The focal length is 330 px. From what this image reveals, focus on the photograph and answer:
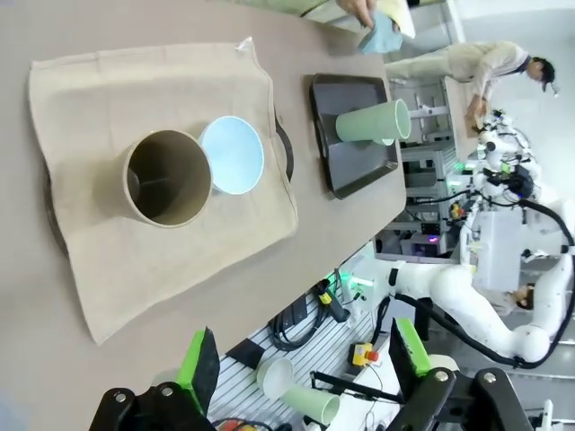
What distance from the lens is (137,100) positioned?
383 mm

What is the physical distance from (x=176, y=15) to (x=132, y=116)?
192mm

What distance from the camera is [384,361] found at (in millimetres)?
1213

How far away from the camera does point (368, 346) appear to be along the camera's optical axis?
112.4cm

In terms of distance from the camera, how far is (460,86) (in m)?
2.099

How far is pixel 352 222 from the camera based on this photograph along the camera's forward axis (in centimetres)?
81.6

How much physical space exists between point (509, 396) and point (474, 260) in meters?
2.560

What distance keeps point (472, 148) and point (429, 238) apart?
3.496 ft

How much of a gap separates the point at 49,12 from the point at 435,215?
265.3cm

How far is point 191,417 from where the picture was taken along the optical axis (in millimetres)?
80

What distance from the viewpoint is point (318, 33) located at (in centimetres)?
70.0

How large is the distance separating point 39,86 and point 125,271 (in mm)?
260

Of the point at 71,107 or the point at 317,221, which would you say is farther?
the point at 317,221

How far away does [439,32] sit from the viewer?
301.7cm

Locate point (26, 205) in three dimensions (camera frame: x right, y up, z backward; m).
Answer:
(-0.299, 0.017, -0.290)

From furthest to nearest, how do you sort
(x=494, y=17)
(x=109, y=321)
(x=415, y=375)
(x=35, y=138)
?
1. (x=494, y=17)
2. (x=109, y=321)
3. (x=35, y=138)
4. (x=415, y=375)

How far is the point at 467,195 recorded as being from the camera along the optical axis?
2.482m

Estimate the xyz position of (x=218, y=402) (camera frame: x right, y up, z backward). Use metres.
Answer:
(-0.160, -0.432, -0.677)

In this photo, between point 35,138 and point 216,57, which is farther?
point 216,57

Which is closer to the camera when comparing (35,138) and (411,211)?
(35,138)

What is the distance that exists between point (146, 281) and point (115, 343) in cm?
9.9

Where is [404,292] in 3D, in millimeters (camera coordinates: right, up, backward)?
(374, -229, -968)

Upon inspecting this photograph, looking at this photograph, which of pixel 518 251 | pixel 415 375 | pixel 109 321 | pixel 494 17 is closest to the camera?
pixel 415 375
